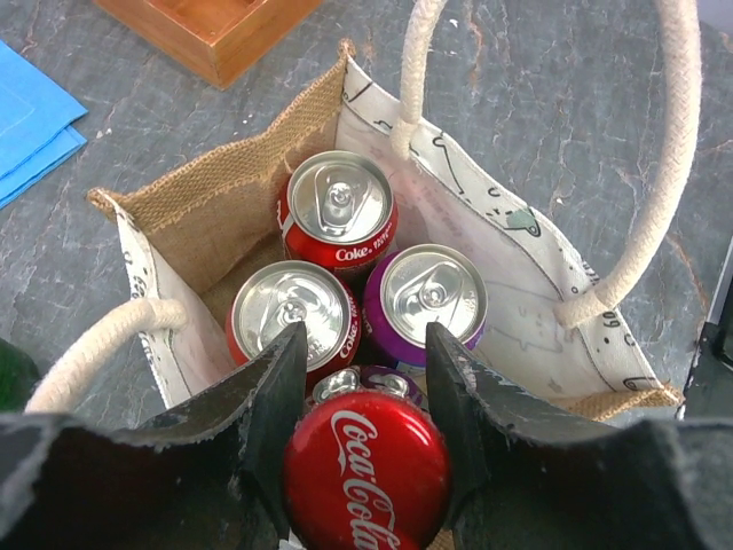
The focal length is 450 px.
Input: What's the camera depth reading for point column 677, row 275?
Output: 37.5 cm.
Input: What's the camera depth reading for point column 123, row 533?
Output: 3.0 cm.
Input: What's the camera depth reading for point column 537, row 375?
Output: 24.2 cm.
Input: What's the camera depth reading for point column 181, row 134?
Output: 35.4 cm.
